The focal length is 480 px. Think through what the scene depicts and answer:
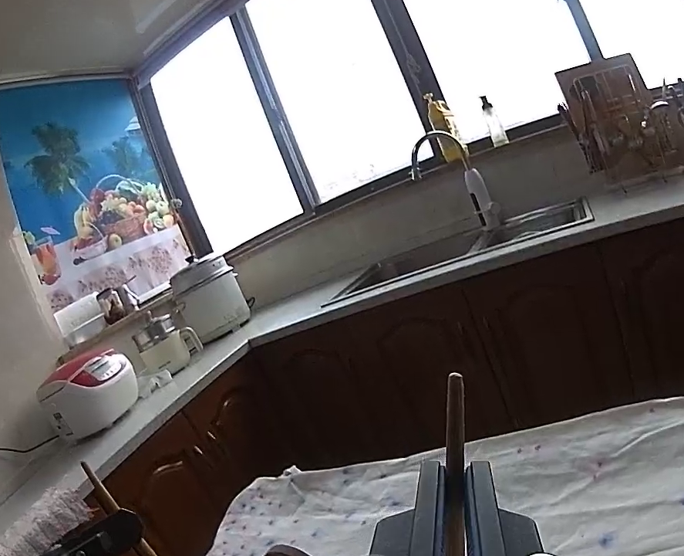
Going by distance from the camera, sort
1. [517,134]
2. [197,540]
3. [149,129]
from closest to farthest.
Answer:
[197,540]
[517,134]
[149,129]

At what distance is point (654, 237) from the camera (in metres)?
0.93

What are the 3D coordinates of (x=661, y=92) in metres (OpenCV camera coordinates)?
(0.935, -0.629, 1.159)

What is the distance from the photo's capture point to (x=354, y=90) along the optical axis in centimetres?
186.8

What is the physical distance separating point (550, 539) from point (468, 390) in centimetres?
97.6

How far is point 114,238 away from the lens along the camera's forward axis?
193.1 centimetres

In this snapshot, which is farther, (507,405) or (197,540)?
(507,405)

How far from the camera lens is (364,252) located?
1.91 metres

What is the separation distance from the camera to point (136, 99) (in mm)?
2216

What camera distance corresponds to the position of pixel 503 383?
3.935 feet

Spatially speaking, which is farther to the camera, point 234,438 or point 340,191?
point 340,191

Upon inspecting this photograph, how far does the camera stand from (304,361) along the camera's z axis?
55.96 inches

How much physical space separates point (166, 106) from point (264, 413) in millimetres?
1684

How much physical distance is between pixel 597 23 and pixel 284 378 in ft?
5.47

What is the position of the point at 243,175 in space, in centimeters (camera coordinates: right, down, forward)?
(-47.5, -48.3, 218.3)

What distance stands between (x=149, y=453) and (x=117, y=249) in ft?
3.76

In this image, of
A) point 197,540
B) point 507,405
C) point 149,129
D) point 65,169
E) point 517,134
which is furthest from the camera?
point 149,129

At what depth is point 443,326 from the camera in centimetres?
121.6

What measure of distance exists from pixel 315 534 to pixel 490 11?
1788mm

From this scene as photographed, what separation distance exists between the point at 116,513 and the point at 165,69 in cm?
248.0

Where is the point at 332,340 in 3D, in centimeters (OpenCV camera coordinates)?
(-2.7, 17.8, 135.9)

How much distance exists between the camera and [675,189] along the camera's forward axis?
3.266 feet

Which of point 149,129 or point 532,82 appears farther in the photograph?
point 149,129
